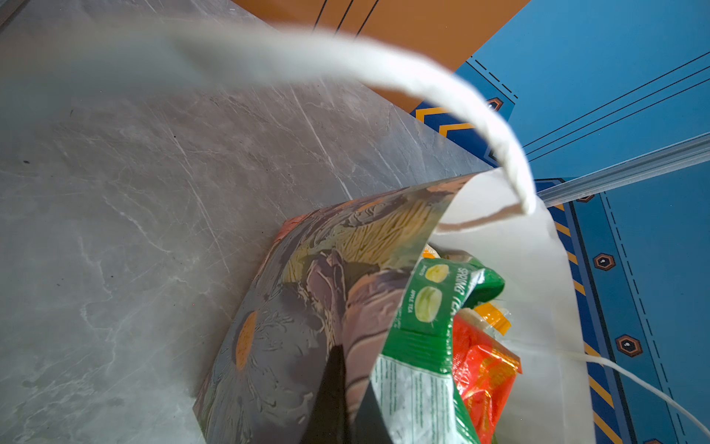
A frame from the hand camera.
> Between the point at (225,196) and the point at (142,210), what's the distance in inches? Round it.
3
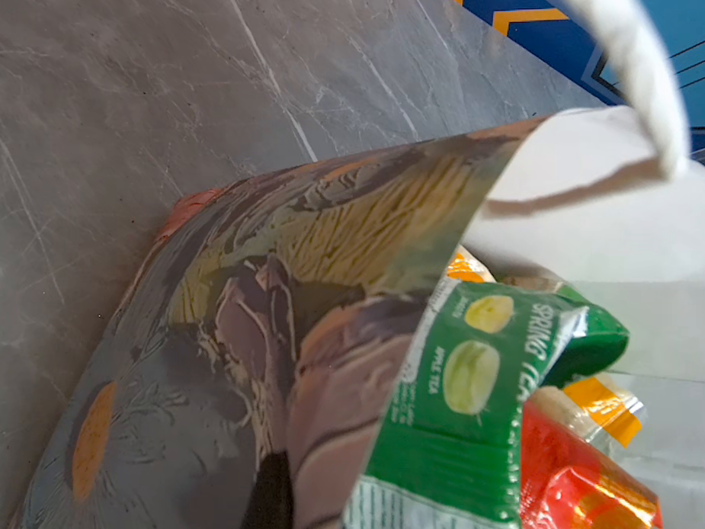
> Between the point at (318,15) and the point at (332,137), what's the distance in inches? Round it.
5
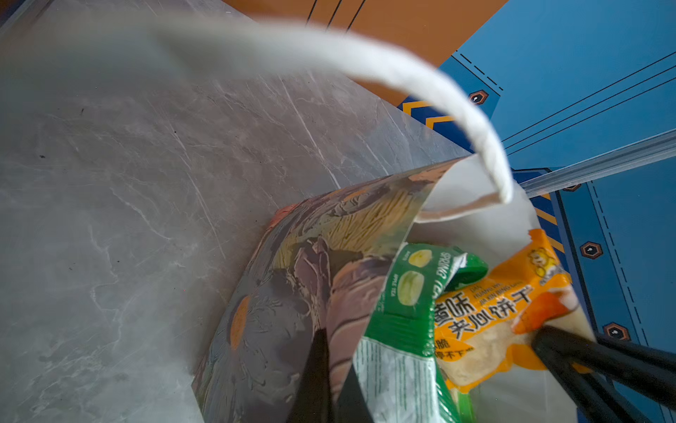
> Between the point at (375,166) and the point at (450,356), what's the distance in inches? Round it.
15
